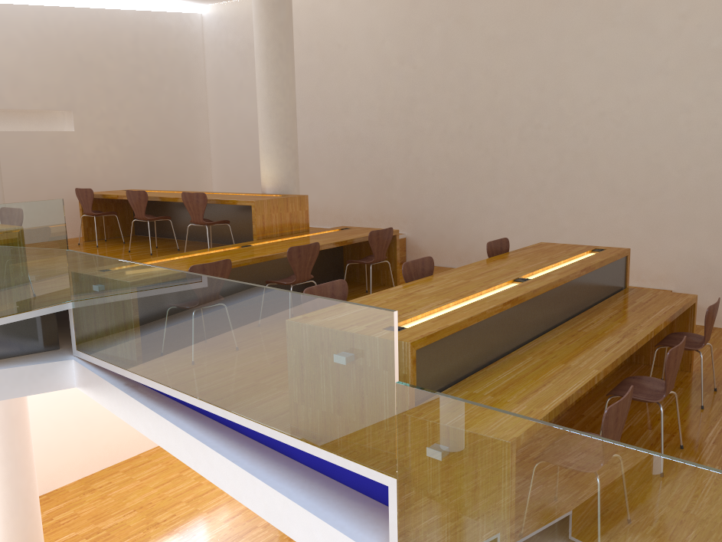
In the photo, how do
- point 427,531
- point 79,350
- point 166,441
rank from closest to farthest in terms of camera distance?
point 427,531, point 166,441, point 79,350

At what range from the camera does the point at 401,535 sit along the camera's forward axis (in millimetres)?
3087

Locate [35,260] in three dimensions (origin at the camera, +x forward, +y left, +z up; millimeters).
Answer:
(4829, 2323, 77)

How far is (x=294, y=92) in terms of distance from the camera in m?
7.39

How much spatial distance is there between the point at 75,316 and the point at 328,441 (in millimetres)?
2686

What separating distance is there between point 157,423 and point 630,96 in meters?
5.29

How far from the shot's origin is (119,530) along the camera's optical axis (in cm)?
804

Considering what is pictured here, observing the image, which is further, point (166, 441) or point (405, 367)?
point (166, 441)

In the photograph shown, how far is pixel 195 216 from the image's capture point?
6.76 metres

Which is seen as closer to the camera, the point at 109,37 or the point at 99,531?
the point at 99,531

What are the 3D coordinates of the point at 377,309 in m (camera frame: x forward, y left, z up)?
(2.98, -0.07, -0.17)

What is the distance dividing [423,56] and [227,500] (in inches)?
237

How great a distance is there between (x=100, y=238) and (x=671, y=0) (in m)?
6.97

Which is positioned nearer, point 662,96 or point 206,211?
point 662,96

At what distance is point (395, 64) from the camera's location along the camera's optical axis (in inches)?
325

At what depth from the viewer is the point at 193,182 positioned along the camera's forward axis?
1037 cm

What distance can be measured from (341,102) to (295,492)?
625 cm

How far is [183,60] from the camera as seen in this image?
32.9 feet

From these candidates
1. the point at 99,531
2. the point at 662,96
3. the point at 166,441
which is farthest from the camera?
the point at 99,531

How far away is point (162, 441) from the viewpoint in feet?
14.3

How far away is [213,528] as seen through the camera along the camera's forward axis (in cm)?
805

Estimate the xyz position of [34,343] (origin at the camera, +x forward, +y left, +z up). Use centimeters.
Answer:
(513, 248, -55)

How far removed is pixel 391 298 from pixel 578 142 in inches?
159
